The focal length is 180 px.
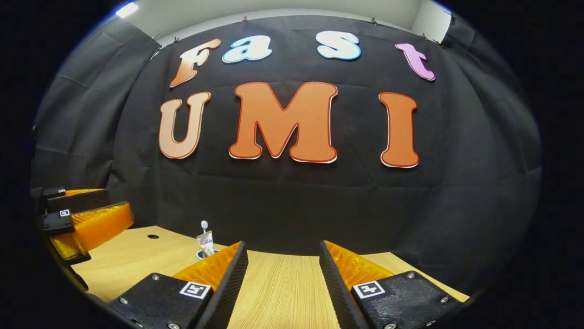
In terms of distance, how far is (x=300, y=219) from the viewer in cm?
56.5

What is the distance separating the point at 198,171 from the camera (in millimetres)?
609

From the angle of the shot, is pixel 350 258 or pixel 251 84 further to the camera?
pixel 251 84

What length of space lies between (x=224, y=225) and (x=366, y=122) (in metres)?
0.672

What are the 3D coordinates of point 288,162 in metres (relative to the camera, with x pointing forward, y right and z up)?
(0.570, -0.012, 0.007)

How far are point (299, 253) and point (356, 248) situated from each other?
0.702 ft

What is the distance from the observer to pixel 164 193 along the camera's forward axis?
64.0 centimetres

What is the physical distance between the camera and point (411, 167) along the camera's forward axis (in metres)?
0.514

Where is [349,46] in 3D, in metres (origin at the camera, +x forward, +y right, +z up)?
(0.569, 0.265, 0.594)

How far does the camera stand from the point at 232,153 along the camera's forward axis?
0.584 meters

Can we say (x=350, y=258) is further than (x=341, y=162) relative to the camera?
No

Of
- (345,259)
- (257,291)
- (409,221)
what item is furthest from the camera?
(409,221)

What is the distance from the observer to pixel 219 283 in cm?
7.1

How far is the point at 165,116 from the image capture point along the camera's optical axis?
63.9cm

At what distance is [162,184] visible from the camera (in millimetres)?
641

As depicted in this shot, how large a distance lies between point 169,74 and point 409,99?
1.171 meters

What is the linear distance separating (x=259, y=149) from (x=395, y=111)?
1.702 ft
